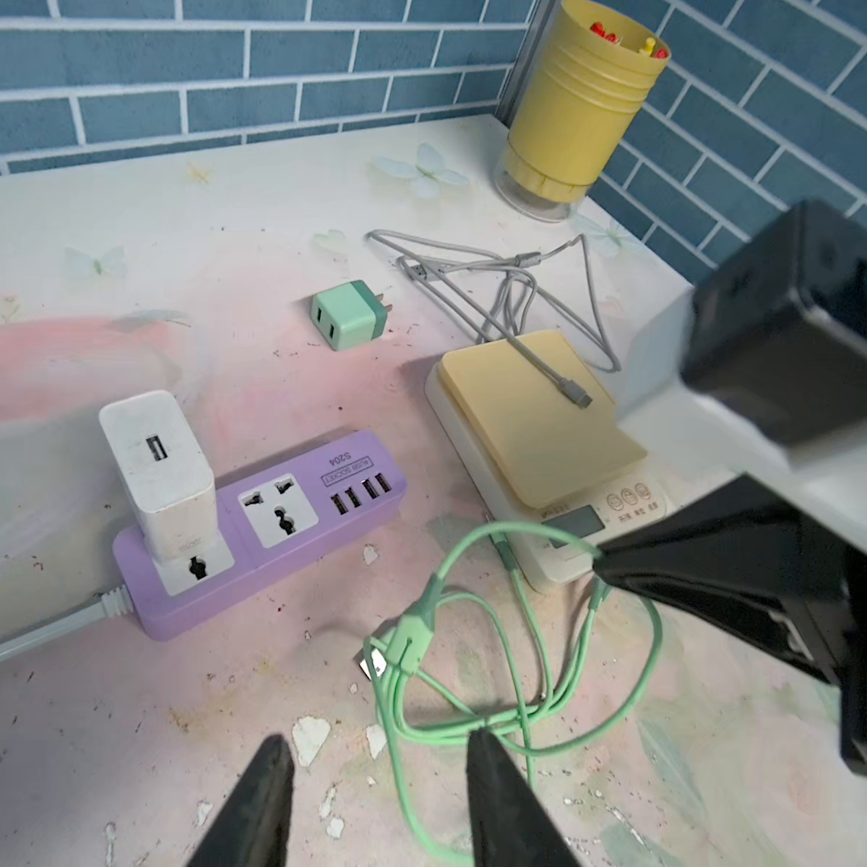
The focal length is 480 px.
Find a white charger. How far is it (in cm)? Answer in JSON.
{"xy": [159, 459], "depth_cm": 20.5}
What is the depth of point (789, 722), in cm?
31.6
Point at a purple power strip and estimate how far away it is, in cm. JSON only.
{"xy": [294, 519], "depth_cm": 26.3}
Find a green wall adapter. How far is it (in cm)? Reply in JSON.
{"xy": [348, 314], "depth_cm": 36.2}
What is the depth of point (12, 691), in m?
0.219
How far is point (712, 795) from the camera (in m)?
0.277
